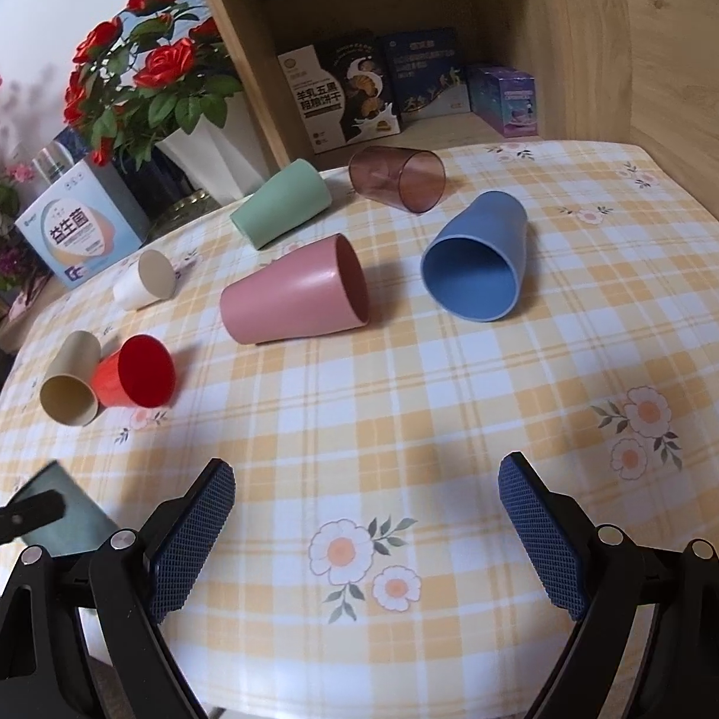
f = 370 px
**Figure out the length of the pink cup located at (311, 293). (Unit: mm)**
116 mm, roughly.

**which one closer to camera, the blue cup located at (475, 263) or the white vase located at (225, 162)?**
The blue cup.

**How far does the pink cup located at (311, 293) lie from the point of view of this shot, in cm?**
24.0 cm from the camera.

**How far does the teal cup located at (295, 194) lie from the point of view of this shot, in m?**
0.362 m, roughly.

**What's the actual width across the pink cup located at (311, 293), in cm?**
6.1 cm

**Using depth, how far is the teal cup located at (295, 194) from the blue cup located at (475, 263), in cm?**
It comes to 21.3 cm.

